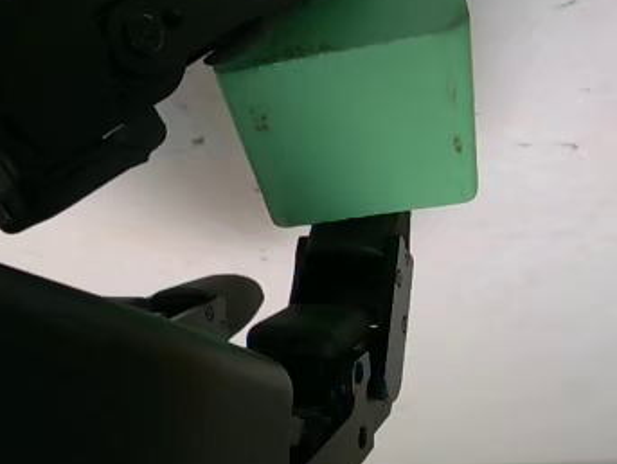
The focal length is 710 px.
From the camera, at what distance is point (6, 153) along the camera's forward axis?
79 millimetres

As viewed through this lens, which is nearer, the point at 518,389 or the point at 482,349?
the point at 482,349

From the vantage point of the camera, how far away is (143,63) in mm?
89

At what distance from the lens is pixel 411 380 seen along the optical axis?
438mm

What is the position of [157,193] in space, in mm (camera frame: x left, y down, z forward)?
(53, -14, 246)

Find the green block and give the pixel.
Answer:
(360, 99)

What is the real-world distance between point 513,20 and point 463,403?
35.0cm

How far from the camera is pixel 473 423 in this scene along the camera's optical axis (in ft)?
1.745

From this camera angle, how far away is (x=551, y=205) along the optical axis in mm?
270

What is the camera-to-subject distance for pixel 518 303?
347mm

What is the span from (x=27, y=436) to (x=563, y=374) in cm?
43.1

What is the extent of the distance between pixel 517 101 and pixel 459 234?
0.267 ft

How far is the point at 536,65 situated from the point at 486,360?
25.0 centimetres

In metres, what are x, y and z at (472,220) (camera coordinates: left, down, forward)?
(-0.061, -0.005, 0.275)

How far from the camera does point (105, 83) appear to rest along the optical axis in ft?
0.286

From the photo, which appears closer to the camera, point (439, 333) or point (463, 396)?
point (439, 333)

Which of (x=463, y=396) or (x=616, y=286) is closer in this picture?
(x=616, y=286)

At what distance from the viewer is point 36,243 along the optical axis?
0.891ft
